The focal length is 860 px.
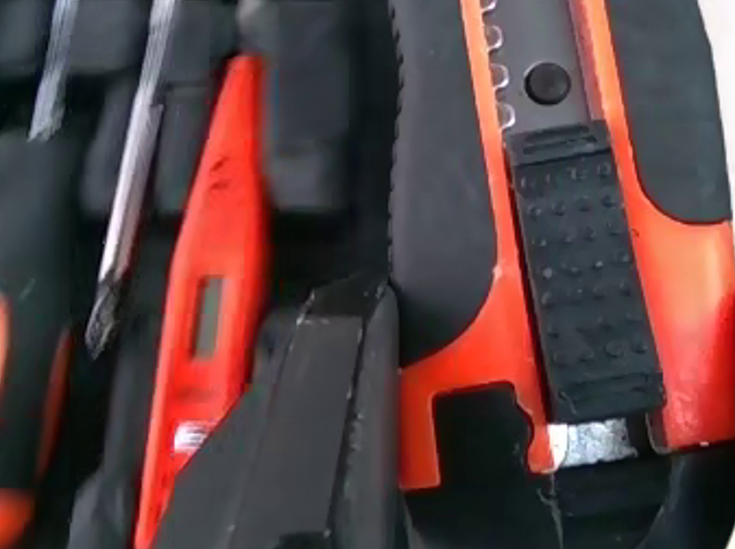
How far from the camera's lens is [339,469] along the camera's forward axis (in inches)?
2.44

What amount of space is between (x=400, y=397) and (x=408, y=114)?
1.19 inches

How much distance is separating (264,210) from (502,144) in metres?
0.099

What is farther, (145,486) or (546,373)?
(145,486)

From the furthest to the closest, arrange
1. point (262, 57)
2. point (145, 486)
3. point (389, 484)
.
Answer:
point (262, 57) → point (145, 486) → point (389, 484)

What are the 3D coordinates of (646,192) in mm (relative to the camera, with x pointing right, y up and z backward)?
(28, 8, -85)

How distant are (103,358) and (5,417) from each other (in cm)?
2.1

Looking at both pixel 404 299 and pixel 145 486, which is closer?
pixel 404 299

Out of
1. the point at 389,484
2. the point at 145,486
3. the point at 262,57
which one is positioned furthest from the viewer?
the point at 262,57

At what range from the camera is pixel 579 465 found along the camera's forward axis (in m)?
0.082

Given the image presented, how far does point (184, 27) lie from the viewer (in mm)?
196

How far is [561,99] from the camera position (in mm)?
90

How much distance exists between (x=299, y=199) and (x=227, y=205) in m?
0.014

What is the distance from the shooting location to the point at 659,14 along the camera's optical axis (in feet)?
0.294

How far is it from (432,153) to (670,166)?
0.081 feet

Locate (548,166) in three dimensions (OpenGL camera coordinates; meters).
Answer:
(0.019, 0.011, -0.087)

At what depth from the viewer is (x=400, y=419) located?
0.086 meters

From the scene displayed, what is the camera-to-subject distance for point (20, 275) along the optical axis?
7.01 inches

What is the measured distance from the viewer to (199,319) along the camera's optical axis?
0.171 meters

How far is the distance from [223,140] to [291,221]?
0.022m

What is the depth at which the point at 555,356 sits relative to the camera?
3.21 inches

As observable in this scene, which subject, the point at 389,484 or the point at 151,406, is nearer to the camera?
the point at 389,484

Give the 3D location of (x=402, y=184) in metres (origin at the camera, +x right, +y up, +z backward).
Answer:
(0.004, 0.010, -0.091)
